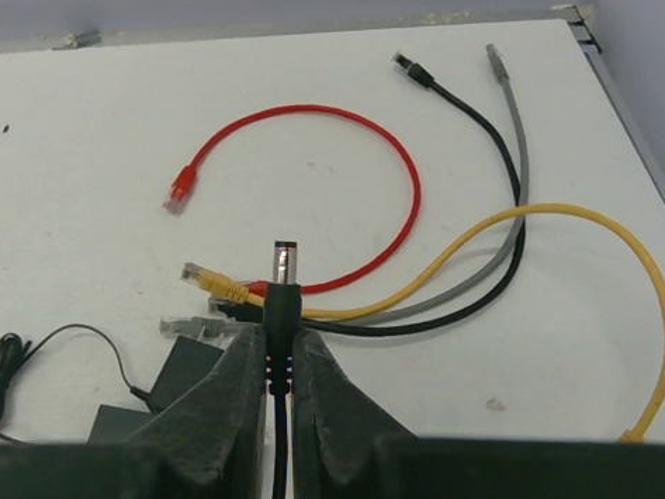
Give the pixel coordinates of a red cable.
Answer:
[415,176]

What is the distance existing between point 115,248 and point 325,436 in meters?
0.402

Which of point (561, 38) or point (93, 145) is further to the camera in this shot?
point (561, 38)

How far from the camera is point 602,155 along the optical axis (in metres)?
0.526

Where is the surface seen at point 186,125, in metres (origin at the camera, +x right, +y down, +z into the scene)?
(-0.126, -0.106, 0.521)

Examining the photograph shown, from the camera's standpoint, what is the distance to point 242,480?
82 mm

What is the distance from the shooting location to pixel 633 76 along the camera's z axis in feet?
1.985

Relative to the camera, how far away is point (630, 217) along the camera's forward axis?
0.492 metres

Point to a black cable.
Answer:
(498,139)

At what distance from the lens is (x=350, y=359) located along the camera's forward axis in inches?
16.12

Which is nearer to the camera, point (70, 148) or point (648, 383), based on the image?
point (648, 383)

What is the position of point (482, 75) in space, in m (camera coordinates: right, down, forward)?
(0.137, -0.160, 0.575)

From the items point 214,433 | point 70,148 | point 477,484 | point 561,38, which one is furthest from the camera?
point 561,38

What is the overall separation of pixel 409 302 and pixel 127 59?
35.2 cm

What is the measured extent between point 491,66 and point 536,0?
0.420ft

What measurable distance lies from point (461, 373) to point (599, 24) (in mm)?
444

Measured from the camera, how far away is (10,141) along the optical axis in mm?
500

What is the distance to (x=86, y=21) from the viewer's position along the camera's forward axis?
23.35 inches

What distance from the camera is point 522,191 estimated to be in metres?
0.490
